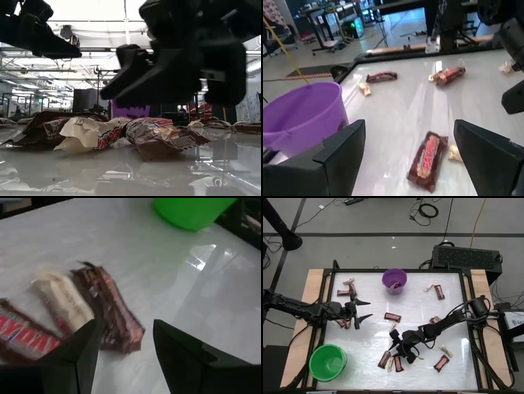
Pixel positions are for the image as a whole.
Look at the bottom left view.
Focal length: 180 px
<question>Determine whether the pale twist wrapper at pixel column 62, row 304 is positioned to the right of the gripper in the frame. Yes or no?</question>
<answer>no</answer>
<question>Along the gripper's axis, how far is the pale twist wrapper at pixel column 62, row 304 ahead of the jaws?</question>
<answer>Something like 29 millimeters.</answer>
